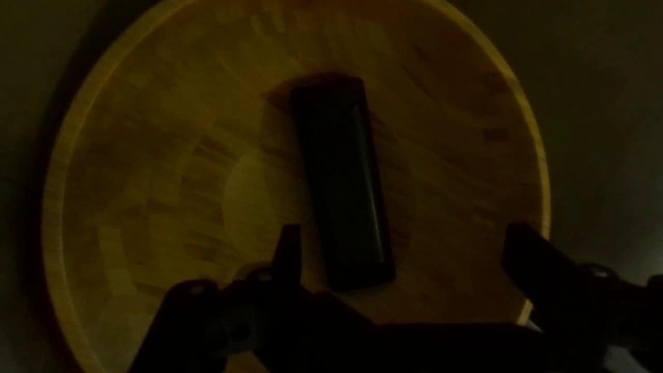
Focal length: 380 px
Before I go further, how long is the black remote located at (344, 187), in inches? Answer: 6.8 in
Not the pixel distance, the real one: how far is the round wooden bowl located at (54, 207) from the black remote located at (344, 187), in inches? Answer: 7.0 in
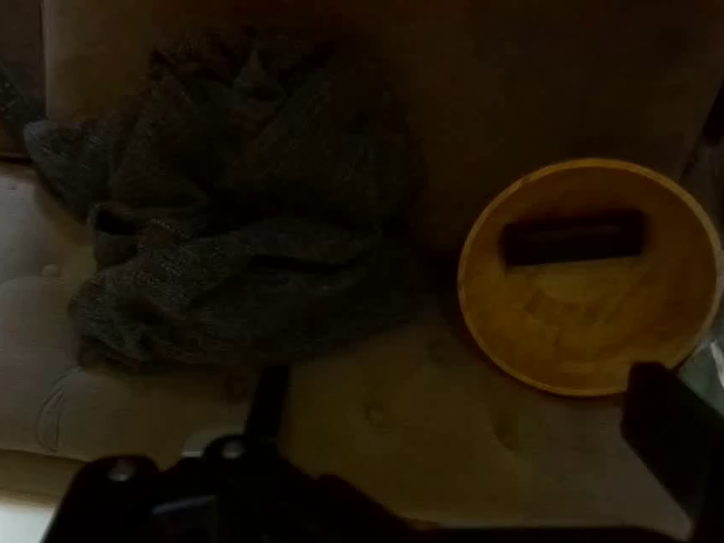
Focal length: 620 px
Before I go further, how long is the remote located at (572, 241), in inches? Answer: 6.6 in
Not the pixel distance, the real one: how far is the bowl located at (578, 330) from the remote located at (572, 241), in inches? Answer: 5.0 in
